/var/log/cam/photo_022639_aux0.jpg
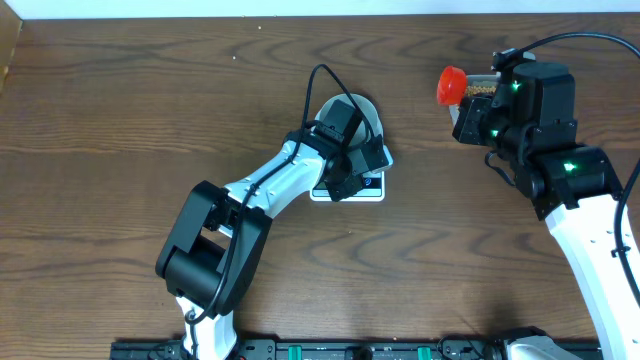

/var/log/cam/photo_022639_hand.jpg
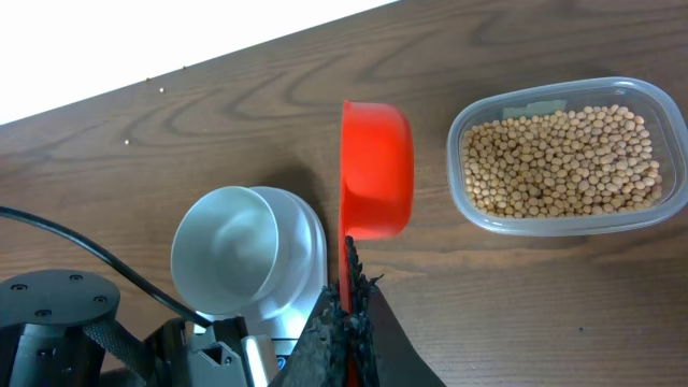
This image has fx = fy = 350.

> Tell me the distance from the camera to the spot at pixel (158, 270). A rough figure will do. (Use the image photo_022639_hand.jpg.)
45 centimetres.
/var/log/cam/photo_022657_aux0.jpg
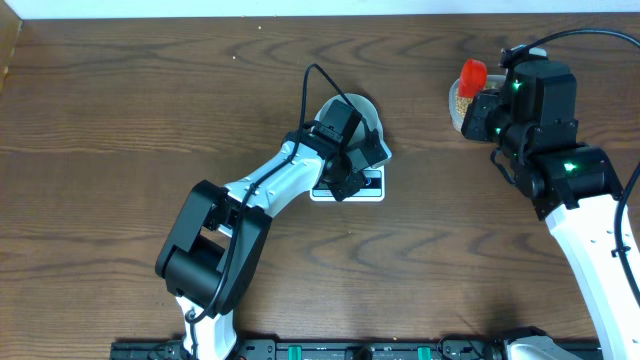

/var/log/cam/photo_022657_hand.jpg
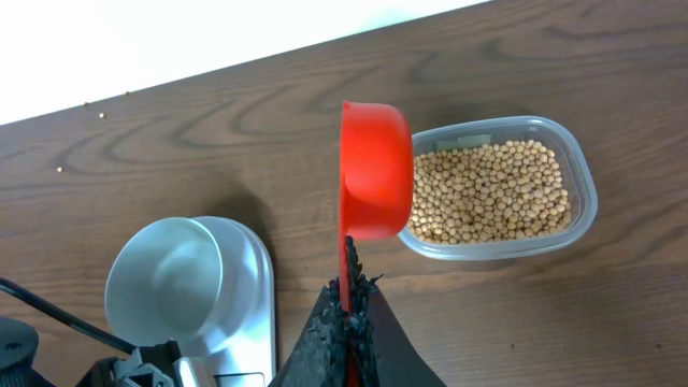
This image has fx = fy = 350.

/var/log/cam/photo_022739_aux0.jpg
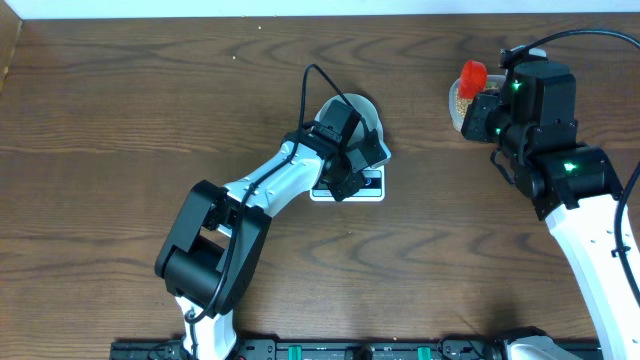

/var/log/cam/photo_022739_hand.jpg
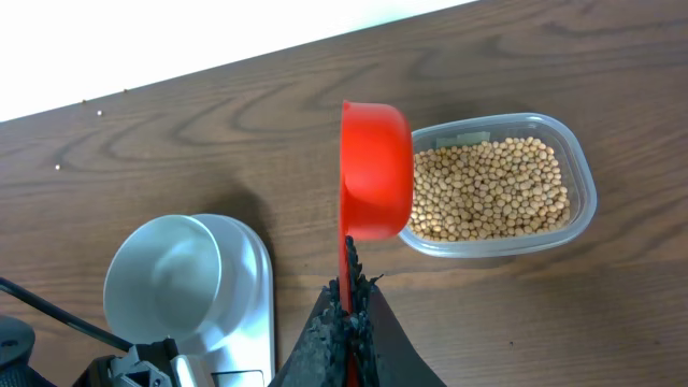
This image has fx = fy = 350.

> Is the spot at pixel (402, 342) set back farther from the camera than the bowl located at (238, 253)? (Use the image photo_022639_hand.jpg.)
Nope.
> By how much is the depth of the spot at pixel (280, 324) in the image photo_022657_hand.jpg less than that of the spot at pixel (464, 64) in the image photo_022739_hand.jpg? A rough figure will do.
6 centimetres.
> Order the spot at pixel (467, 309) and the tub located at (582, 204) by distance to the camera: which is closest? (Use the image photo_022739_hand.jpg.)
The tub located at (582, 204).
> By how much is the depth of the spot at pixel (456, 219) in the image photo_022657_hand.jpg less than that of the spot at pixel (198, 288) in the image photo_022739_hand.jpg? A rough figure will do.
6 centimetres.
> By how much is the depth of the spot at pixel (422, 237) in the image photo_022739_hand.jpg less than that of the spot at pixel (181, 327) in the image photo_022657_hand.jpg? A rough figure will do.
5 centimetres.
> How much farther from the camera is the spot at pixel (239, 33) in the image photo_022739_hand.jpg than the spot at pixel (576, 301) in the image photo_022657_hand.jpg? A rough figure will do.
16 centimetres.
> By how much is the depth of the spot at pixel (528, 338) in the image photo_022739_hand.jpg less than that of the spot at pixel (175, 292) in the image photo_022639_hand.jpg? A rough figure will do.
12 centimetres.
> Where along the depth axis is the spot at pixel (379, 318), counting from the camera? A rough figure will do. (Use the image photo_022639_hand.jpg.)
7 centimetres.
